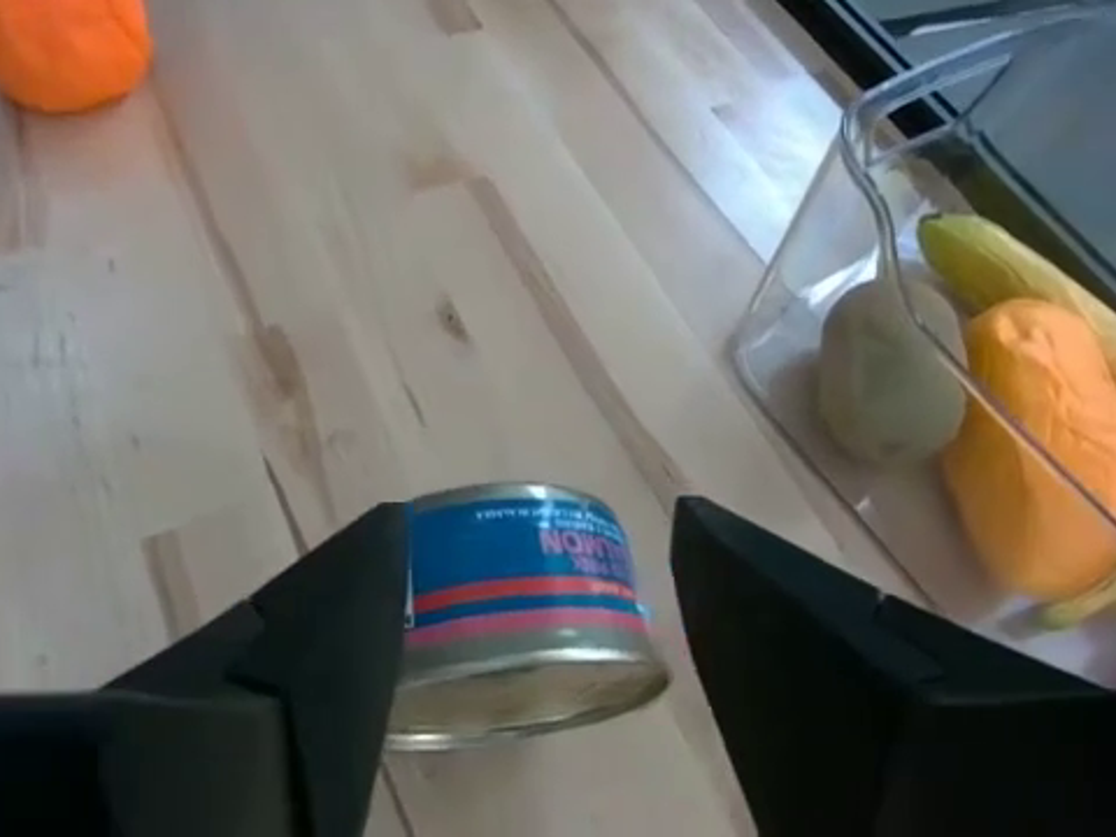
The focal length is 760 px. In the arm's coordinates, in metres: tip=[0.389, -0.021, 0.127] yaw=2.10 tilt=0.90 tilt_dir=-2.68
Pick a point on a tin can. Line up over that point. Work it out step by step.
Tin can: at (524, 617)
Spot straight below the gripper: (512, 638)
Error right in the picture: about 0.003 m
Error up in the picture: about 0.004 m
Picture right, in the arm's axes = (cos(yaw), sin(yaw)) = (cos(2.10), sin(2.10)) = (-0.505, 0.863)
Picture up, in the arm's axes = (-sin(yaw), cos(yaw)) = (-0.863, -0.505)
Move = error right * picture right + error up * picture up = 0.003 * (-0.505, 0.863) + 0.004 * (-0.863, -0.505) = (-0.005, 0.001) m
New position = tip + move = (0.389, -0.021) + (-0.005, 0.001) = (0.384, -0.020) m
Distance to move = sqrt((-0.005)^2 + 0.001^2) = 0.005 m
Lined up already (within 0.02 m)? 0.005 < 0.02, so yes
